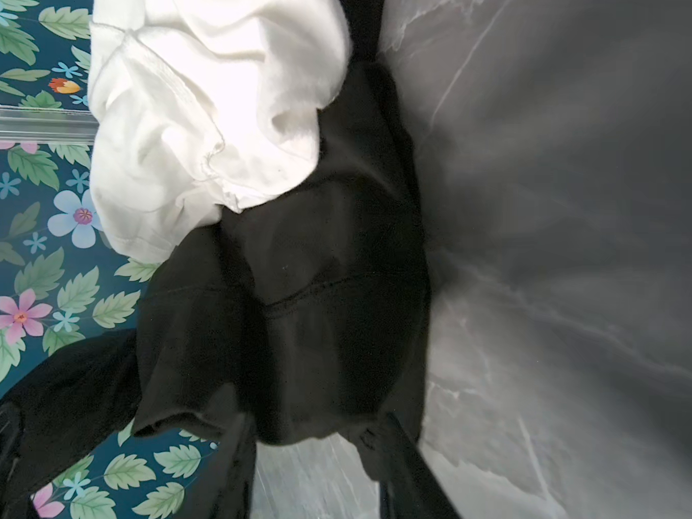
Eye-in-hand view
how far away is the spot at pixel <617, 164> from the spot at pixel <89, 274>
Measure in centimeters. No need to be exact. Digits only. 61
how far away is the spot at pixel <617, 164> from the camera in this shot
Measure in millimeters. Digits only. 85
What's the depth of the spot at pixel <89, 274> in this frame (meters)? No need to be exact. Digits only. 0.49
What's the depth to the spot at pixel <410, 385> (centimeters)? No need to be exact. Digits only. 14
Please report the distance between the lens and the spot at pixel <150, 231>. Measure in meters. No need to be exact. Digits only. 0.25
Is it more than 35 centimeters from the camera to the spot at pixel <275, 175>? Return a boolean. False
